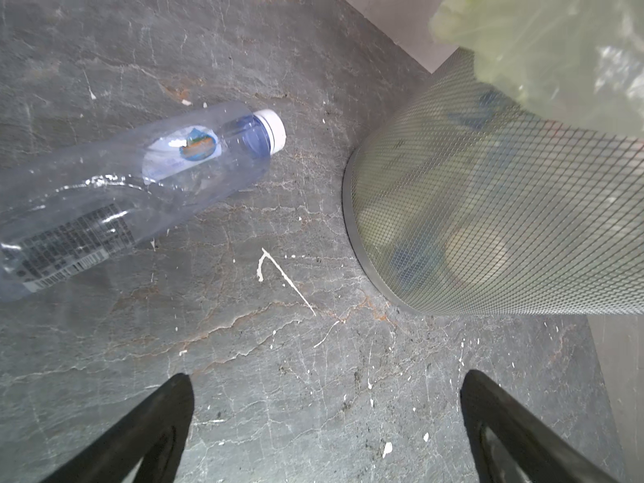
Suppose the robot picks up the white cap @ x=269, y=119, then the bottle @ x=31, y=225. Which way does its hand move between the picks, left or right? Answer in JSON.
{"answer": "left"}

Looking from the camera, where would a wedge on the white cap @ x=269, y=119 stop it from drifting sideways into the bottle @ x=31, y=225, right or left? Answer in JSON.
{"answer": "left"}

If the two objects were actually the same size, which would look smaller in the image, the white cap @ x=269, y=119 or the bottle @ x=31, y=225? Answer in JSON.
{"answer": "the white cap"}

